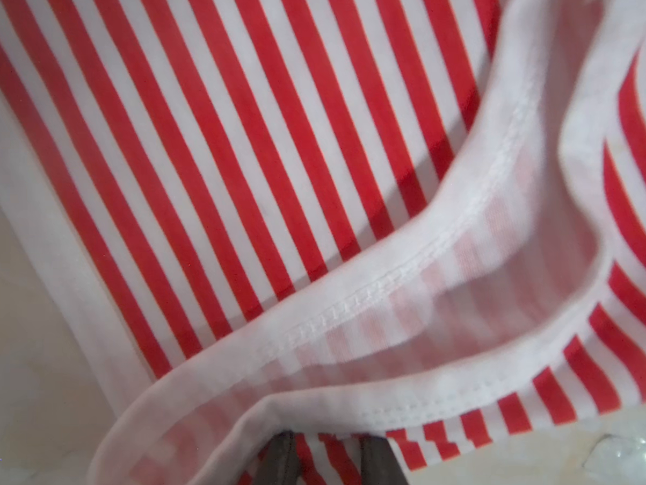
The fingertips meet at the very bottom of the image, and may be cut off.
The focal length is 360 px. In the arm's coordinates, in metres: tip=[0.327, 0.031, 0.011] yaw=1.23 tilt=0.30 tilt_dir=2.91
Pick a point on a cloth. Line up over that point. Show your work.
Cloth: pixel (421, 194)
Where the gripper would land: (320, 459)
Offset right in the image ≈ 0.025 m
Offset up in the image ≈ 0.064 m
Image right, in the arm's axes = (cos(yaw), sin(yaw)) = (cos(1.23), sin(1.23)) = (0.334, 0.942)
Image up, in the arm's axes = (-sin(yaw), cos(yaw)) = (-0.942, 0.334)
Move = offset right × image right + offset up × image up = 0.025 × (0.334, 0.942) + 0.064 × (-0.942, 0.334) = (-0.052, 0.045) m
Target = tip + move = (0.327, 0.031) + (-0.052, 0.045) = (0.275, 0.076) m
Length of the move = √((-0.052)² + 0.045²) = 0.069 m
Lined up before moving (within 0.02 m)? 0.069 ≥ 0.02, so no
